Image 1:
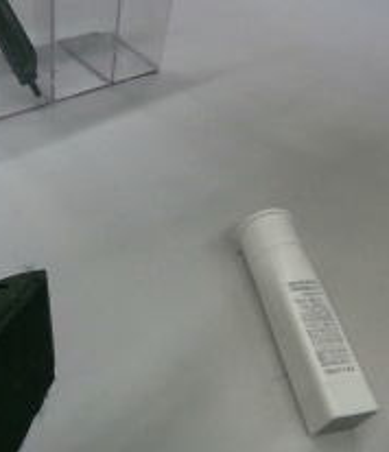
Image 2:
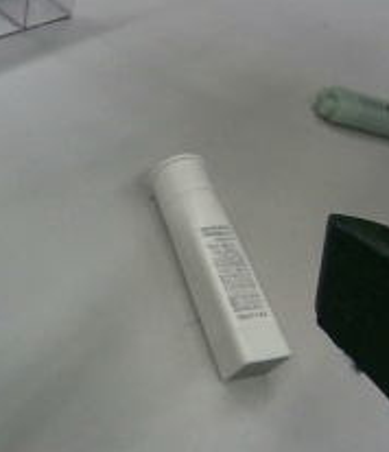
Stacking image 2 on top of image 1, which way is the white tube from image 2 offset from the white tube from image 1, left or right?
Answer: left
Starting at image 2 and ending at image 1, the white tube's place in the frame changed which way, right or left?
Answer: right
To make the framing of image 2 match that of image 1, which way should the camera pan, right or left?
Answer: left
